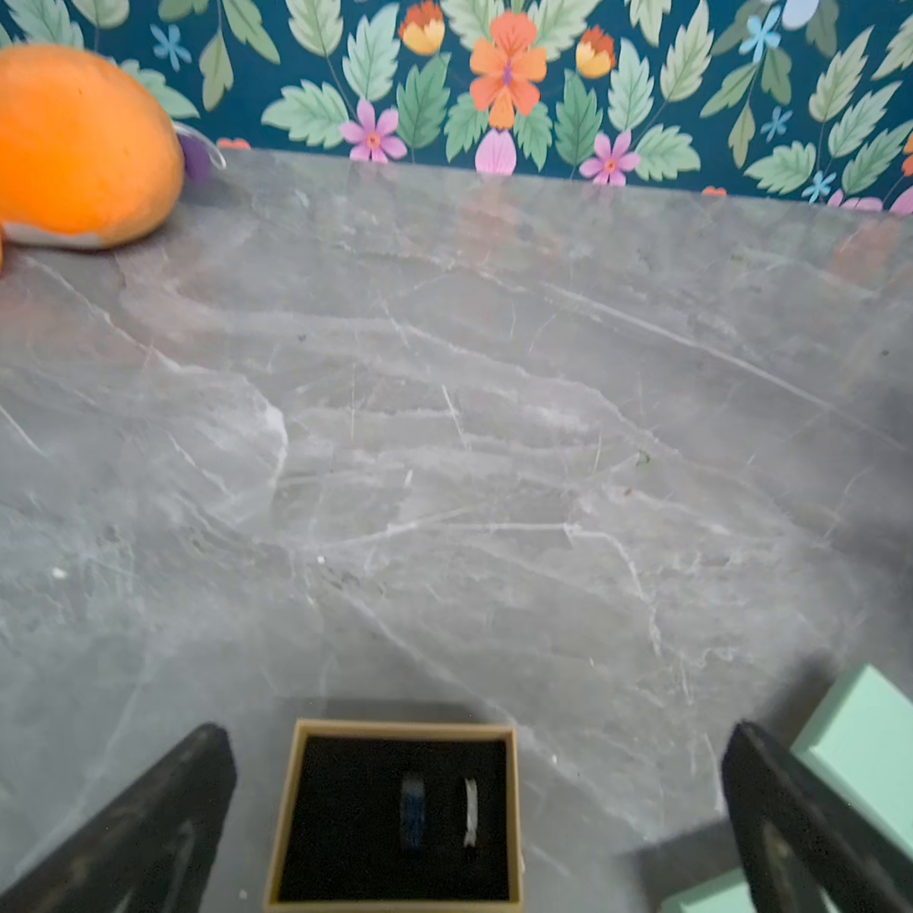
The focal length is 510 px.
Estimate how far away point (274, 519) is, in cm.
24.6
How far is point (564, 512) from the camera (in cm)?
27.1
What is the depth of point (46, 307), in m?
0.31
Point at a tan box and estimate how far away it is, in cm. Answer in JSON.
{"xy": [310, 727], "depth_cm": 17.4}
